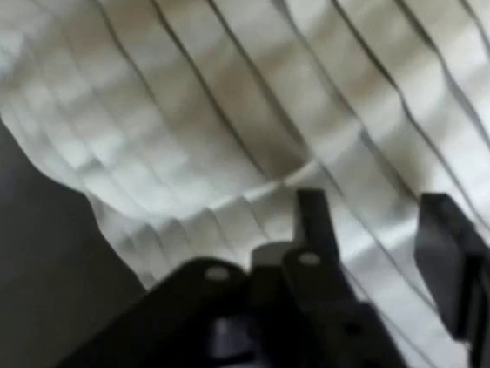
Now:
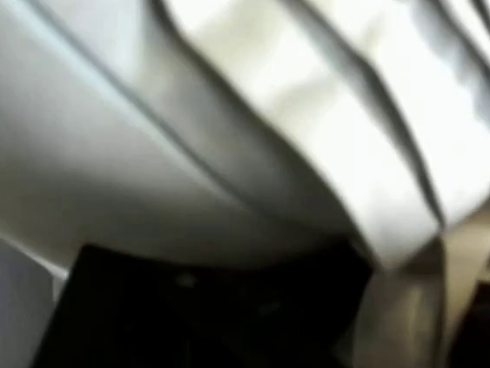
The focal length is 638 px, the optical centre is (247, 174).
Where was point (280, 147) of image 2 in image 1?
moved
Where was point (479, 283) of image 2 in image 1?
on the gripper
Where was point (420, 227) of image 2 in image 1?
moved
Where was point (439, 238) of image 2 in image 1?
moved
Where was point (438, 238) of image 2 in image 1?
moved
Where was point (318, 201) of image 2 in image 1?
moved
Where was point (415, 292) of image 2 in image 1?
moved
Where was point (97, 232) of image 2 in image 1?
moved
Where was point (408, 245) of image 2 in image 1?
moved
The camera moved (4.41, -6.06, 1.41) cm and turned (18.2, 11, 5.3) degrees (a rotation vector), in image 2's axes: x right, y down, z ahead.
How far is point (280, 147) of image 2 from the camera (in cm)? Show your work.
In image 1: it moved, so can't triangulate
Depth ≈ 10.7 cm
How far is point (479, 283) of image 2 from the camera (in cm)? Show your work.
In image 1: it moves with the camera, so can't triangulate
Depth ≈ 12.0 cm
